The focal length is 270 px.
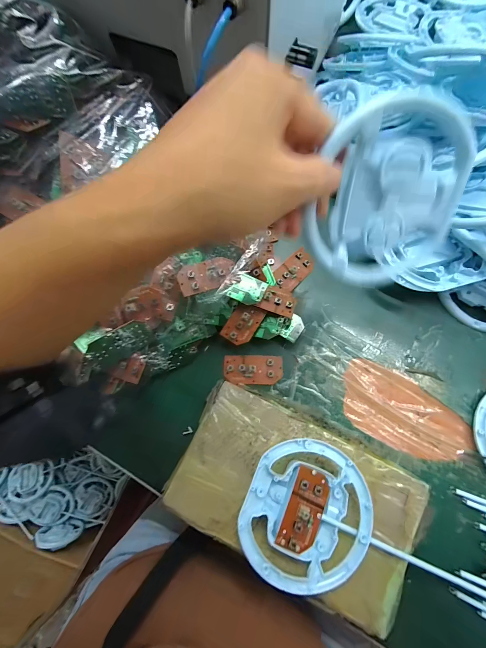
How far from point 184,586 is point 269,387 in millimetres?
221

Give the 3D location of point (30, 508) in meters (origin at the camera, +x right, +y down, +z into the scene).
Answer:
(-0.506, 0.441, 0.654)

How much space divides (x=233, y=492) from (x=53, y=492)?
0.681 metres

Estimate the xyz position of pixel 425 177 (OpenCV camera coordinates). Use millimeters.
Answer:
(108, -87, 162)

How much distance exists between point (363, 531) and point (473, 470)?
0.135m

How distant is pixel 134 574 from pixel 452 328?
1.452ft

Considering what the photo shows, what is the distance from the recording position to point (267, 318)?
0.929ft

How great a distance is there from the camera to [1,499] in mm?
663

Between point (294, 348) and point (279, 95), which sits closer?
point (279, 95)

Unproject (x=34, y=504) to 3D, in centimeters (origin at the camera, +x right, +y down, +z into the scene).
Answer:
(-49.7, 42.9, 65.4)

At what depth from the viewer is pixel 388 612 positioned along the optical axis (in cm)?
21.5

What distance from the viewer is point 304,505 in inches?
8.57

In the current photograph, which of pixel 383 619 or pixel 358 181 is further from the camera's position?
pixel 383 619

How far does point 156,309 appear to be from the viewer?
261 millimetres

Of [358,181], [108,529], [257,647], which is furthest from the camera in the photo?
[108,529]

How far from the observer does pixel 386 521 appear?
233mm

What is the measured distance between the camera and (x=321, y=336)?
29.6cm

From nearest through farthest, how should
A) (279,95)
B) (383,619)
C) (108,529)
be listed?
(279,95)
(383,619)
(108,529)

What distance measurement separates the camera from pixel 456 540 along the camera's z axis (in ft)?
0.813

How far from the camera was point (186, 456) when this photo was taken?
250 millimetres

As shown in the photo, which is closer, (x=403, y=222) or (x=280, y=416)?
(x=403, y=222)

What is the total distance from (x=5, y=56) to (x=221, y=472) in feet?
1.235

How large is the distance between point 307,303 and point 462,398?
0.183 m
